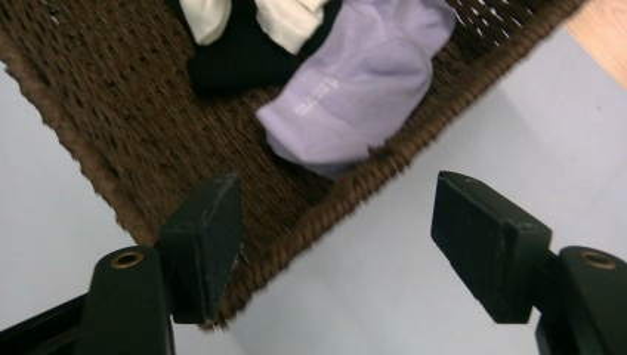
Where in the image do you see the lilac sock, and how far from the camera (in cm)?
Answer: [355, 92], 23 centimeters
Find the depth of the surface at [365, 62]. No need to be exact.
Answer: 24 centimeters
